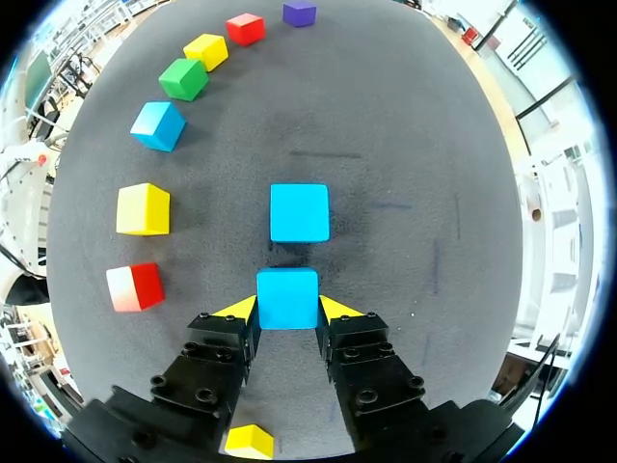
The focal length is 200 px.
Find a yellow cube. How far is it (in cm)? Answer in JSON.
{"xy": [142, 216], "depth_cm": 9.8}
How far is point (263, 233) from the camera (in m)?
0.129
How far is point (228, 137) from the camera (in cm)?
13.6
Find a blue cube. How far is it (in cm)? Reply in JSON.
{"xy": [287, 291], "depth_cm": 9.0}
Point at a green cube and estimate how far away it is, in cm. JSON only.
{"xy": [183, 79], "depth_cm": 11.6}
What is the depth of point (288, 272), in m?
0.092
